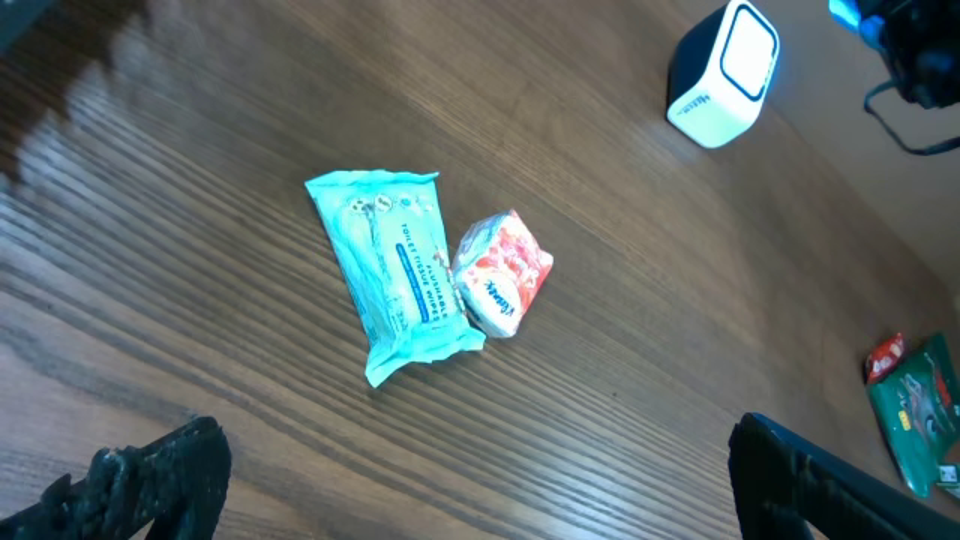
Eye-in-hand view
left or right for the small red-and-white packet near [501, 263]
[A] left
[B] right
[B] right
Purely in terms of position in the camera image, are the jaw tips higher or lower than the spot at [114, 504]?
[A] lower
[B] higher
[B] higher
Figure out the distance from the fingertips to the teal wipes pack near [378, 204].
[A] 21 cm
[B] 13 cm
[A] 21 cm
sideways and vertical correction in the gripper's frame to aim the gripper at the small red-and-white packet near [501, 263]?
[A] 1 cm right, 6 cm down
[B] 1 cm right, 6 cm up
[A] 1 cm right, 6 cm down
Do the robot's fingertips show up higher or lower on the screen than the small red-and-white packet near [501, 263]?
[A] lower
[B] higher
[A] lower
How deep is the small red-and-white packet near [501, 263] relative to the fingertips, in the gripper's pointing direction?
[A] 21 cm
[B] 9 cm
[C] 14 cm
[A] 21 cm
